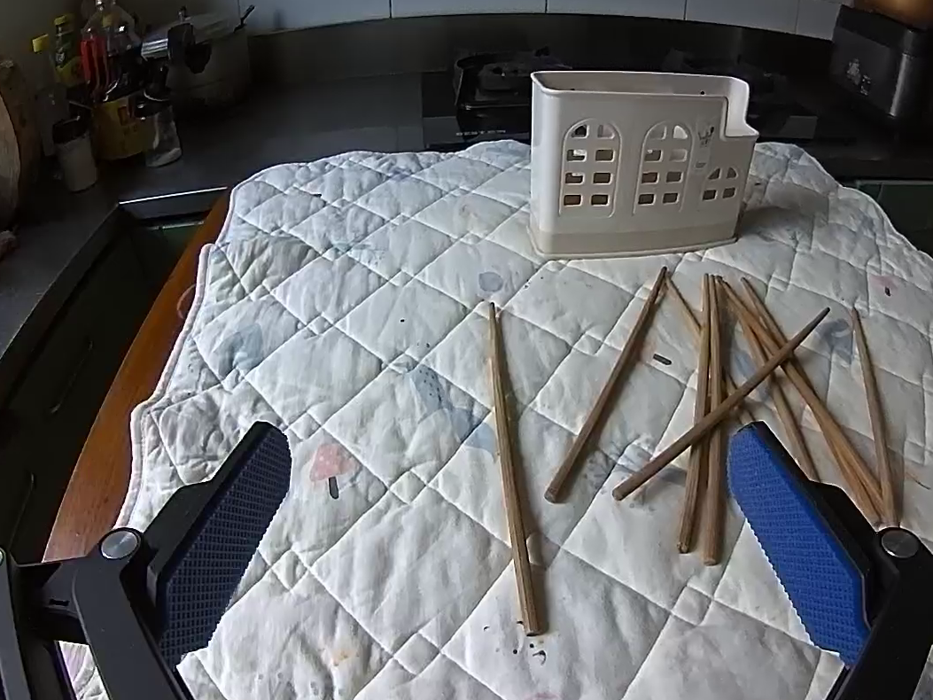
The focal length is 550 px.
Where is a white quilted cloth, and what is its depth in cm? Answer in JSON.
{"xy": [371, 677], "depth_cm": 18.4}
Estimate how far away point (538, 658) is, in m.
0.194
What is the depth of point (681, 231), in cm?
46.4
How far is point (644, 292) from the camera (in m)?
0.420
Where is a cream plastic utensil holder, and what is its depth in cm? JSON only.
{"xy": [637, 157], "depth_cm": 41.5}
